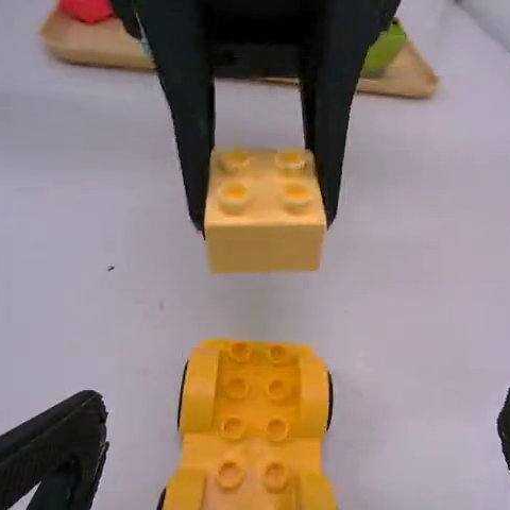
Looking across the image horizontally, which side of the yellow vehicle are the gripper fingers on?
a) left b) right
Answer: b)
Horizontal direction for moving the wooden tray seen at x=102, y=45 to the yellow vehicle? (left/right)
a) right b) left
Answer: a)
Is the yellow block seen at x=265, y=213 situated to the left of the gripper?
a) Yes b) No
Answer: a)
Relative to the wooden tray seen at x=102, y=45, is the yellow vehicle closer to or farther from the camera?
a) closer b) farther
Answer: a)
In the image, does the wooden tray seen at x=102, y=45 appear up or down from the yellow block seen at x=265, y=213?
a) down b) up
Answer: b)
To reach the yellow vehicle, which is stationary, would the yellow block seen at x=265, y=213 move closer to the camera or farther from the camera?
a) farther b) closer
Answer: a)
